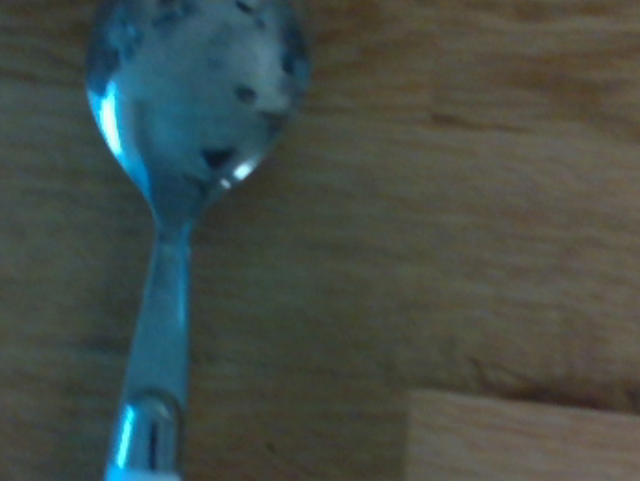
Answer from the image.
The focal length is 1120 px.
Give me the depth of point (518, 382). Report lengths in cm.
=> About 21.5 cm.
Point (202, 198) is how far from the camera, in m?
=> About 0.212 m from the camera.
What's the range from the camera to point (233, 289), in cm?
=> It's 21.9 cm away.
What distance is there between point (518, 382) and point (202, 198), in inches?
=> 2.7 in
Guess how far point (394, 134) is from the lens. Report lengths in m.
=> About 0.225 m from the camera.
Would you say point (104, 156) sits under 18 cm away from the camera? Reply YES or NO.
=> NO
